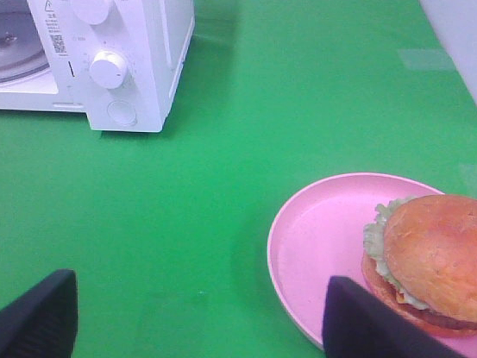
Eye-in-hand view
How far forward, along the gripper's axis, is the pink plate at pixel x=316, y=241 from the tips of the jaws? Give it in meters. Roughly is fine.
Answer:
0.27 meters
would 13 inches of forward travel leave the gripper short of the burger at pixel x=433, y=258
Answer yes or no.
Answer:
no
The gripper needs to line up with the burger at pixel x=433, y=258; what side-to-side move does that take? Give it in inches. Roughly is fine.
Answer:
7 inches right
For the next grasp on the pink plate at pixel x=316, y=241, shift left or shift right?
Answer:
right
